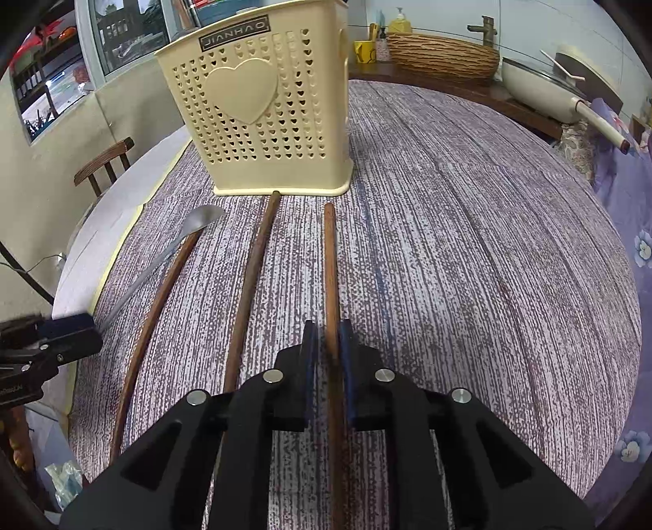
Relative to the spot at (356, 279), the spot at (433, 101) is further back by 21.5 cm.
The distance between the lens and the spot at (251, 142) is 17.2 cm.
Along the camera's viewing axis, the metal spoon near (201, 217) is 20.4 cm out.
The range from the camera to the spot at (262, 292) is 15.0 cm.
Between the cream perforated utensil holder near (265, 118) and the spot at (137, 170), the nearer to the camera turns out to be the cream perforated utensil holder near (265, 118).
Looking through the camera, the spot at (166, 401) is about 10.8 cm away.
The metal spoon near (201, 217) lies at a distance from the cream perforated utensil holder near (265, 118) of about 10.5 cm.
